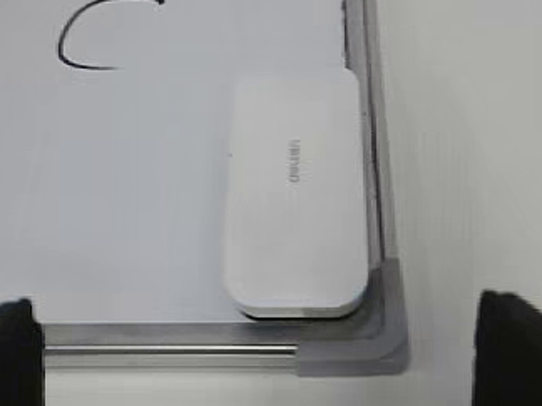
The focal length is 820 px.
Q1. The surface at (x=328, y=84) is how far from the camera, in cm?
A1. roughly 40.0 cm

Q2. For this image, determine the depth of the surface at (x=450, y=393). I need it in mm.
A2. roughly 341 mm

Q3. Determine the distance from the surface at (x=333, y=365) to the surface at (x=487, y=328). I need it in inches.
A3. roughly 9.2 in

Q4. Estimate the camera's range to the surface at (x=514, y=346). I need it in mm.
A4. roughly 103 mm

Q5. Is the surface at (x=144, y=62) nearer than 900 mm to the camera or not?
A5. yes

